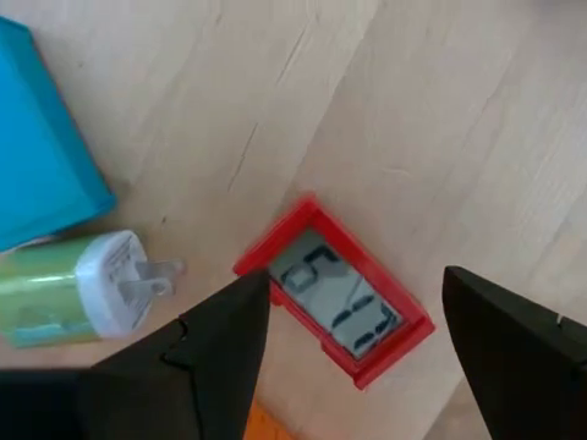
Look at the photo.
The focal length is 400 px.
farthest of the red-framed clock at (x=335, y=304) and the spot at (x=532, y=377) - The red-framed clock at (x=335, y=304).
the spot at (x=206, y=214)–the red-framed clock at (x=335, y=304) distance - 55 millimetres.
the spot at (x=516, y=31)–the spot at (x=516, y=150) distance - 39 millimetres.
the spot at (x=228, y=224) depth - 140 millimetres.
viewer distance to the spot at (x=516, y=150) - 131 millimetres.
